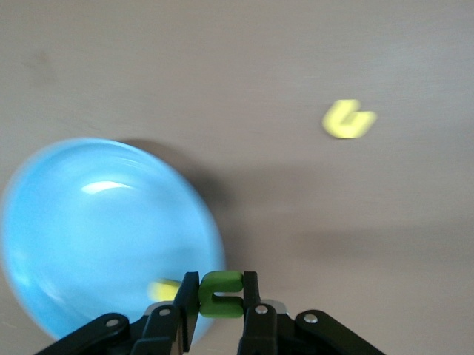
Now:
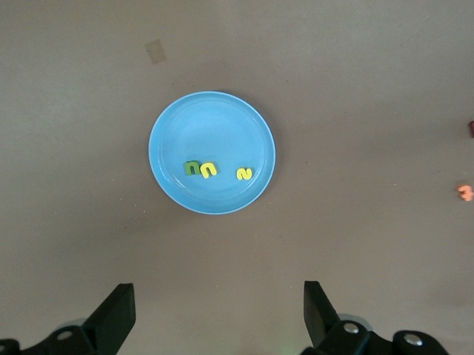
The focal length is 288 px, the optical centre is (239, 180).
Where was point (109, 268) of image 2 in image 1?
out of view
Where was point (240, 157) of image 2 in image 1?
[160, 261]
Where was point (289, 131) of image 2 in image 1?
[254, 225]
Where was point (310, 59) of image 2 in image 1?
[301, 95]
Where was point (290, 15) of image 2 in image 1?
[265, 11]
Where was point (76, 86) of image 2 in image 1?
out of view
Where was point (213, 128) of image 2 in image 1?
[117, 202]
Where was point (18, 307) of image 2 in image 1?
out of view
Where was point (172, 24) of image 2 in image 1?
[63, 19]
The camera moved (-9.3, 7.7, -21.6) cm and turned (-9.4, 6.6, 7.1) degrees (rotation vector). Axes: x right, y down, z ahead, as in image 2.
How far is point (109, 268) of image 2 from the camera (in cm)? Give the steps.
Match in image 1: out of view, so can't triangulate
Depth ≈ 55.2 cm
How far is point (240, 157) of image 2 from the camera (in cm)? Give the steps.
Match in image 1: (160, 261)
Lens distortion: small
With the camera's turn undone = (160, 261) rotated by (9.4, -6.6, -7.1) degrees = (134, 225)
Parallax in x = 134 - 240 = -106 px
Pixels from centre = 134 - 239 = -105 px
Depth = (focal length · move right - pixels from centre · move ahead) / parallax = (288 · (-9.3) - (-105) · (-21.6)) / (-106) = (-2678.4 - 2268) / (-106) = -4946.4 / (-106) = 46.7 cm
